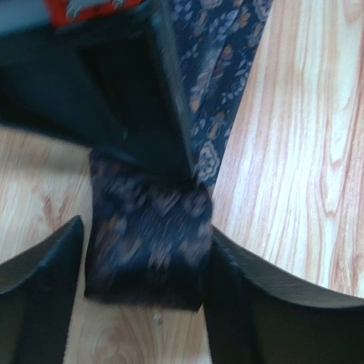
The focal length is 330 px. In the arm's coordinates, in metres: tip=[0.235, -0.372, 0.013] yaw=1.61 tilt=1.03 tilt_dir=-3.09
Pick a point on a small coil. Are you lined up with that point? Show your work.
Small coil: at (147, 243)
Where the gripper would land if lowered vertically: (139, 227)
Error right in the image ≈ 0.004 m
Error up in the image ≈ -0.007 m
Image right, in the arm's axes = (cos(yaw), sin(yaw)) = (cos(1.61), sin(1.61)) = (-0.039, 0.999)
Image up, in the arm's axes = (-sin(yaw), cos(yaw)) = (-0.999, -0.039)
Move = error right × image right + error up × image up = 0.004 × (-0.039, 0.999) + (-0.007) × (-0.999, -0.039) = (0.007, 0.004) m
New position = tip + move = (0.235, -0.372) + (0.007, 0.004) = (0.242, -0.368) m
Distance to move = √(0.007² + 0.004²) = 0.008 m
Lined up (within 0.02 m)? 0.008 < 0.02, so yes
